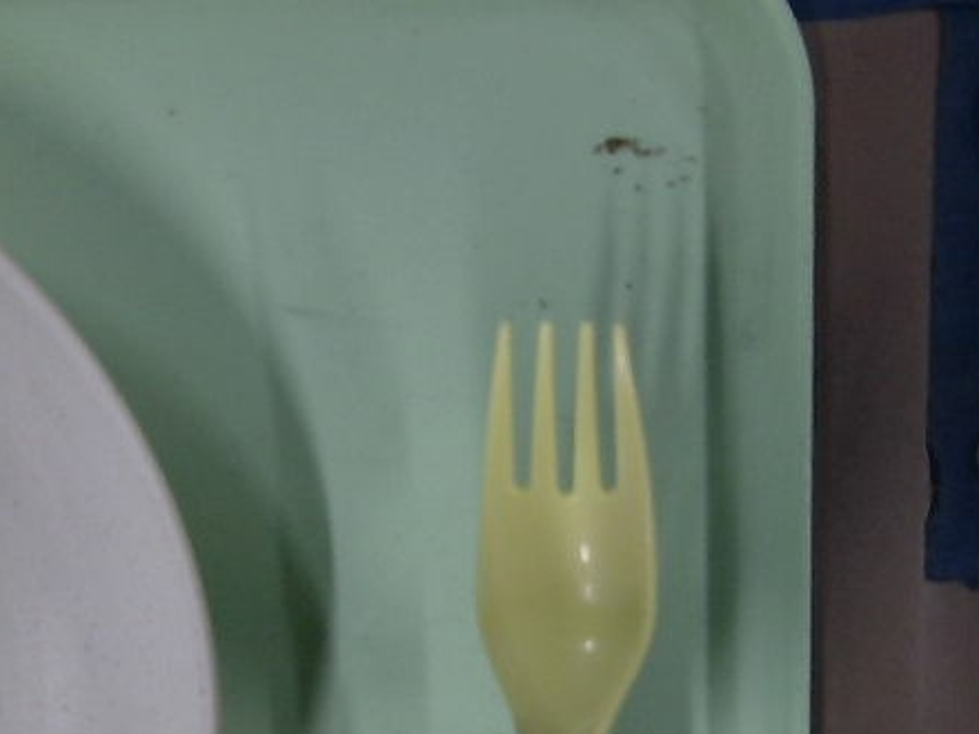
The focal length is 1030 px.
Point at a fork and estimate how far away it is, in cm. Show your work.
Location: (568, 572)
Edges: (488, 650), (646, 650)
Size in the image = 646 - 488 = 158 px
True size: about 2.3 cm
Depth = focal length * true size / size in the image = 1030 * 2.3 / 158 = 15.0 cm
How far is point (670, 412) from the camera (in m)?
0.18
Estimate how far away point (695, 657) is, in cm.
18.3
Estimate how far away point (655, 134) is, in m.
0.17
